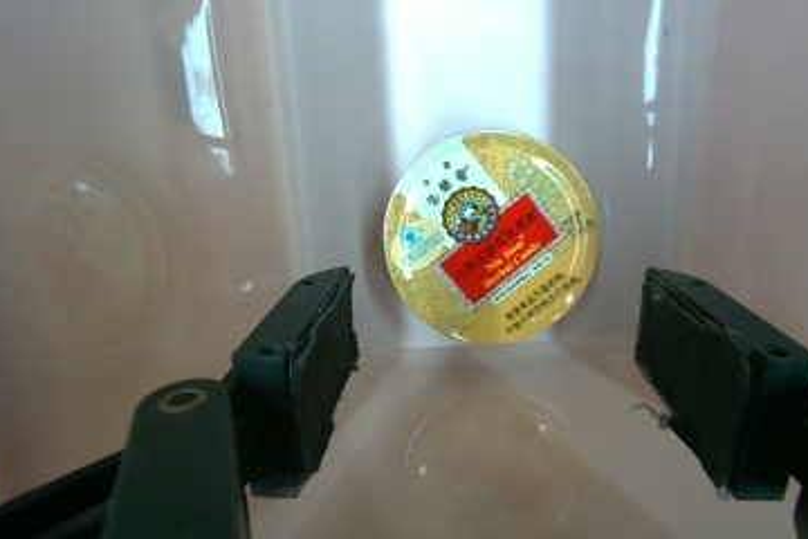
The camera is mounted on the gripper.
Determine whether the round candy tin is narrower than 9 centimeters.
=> Yes.
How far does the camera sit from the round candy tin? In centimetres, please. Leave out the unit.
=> 15.6
